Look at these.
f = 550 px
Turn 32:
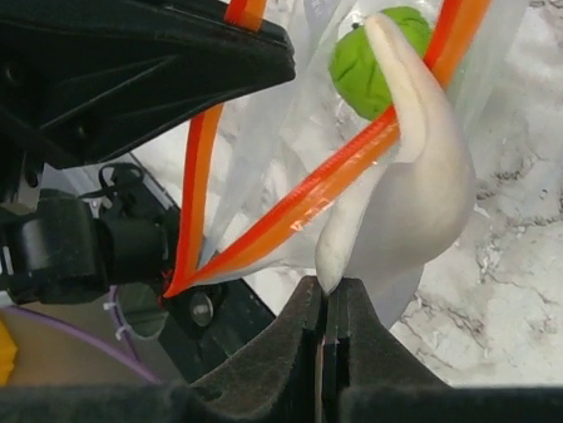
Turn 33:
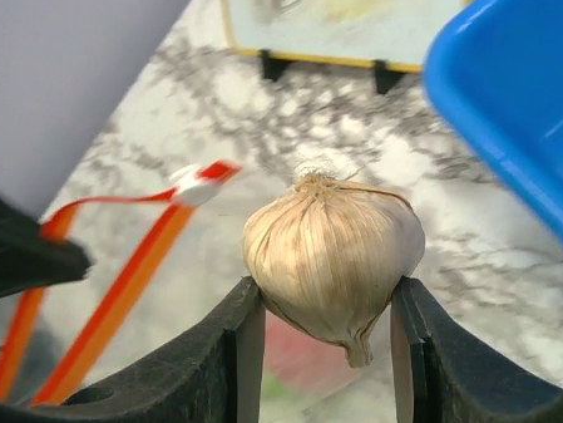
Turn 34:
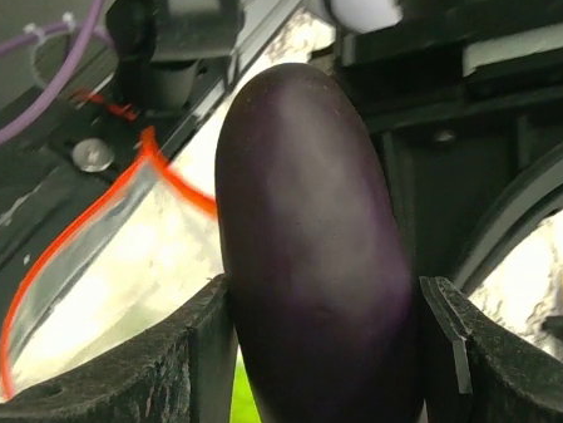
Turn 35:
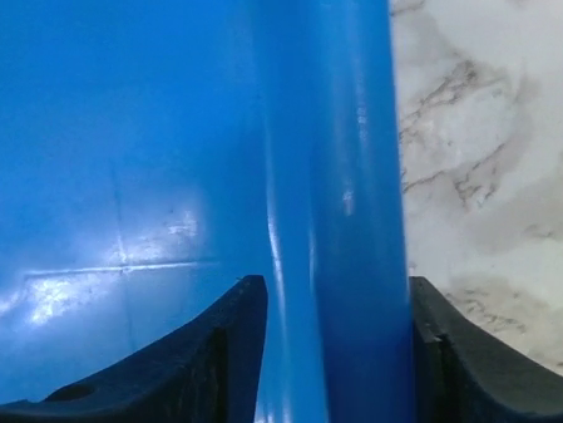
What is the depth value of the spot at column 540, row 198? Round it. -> 22 centimeters
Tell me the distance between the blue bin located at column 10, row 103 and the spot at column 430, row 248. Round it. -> 18 centimeters
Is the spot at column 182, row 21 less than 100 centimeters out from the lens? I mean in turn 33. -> yes
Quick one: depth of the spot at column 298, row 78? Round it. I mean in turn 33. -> 57 centimeters
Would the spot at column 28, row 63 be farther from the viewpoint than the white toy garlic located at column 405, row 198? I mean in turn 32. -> yes
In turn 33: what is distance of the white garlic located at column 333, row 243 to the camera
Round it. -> 12 centimeters
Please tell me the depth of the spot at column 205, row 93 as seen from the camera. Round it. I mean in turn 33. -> 66 centimeters
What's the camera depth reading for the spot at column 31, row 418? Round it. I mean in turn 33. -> 4 centimeters
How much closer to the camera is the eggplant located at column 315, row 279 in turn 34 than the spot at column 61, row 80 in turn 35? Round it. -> 12 centimeters
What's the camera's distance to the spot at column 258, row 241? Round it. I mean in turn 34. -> 12 centimeters
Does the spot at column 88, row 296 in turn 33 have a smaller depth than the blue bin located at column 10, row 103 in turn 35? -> no
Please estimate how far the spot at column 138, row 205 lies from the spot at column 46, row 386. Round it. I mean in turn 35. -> 9 centimeters
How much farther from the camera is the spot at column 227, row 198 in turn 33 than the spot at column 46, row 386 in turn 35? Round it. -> 33 centimeters
